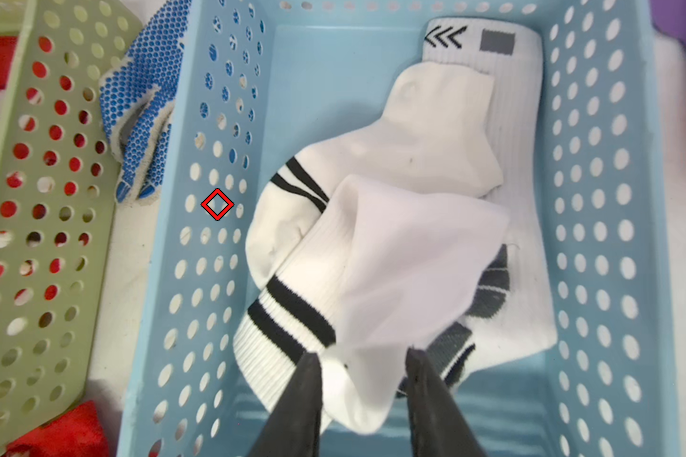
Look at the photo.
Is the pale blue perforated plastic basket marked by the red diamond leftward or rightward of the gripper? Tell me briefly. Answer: I'm going with left.
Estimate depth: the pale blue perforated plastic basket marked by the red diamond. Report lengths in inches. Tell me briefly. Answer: It's about 7.0 in away.
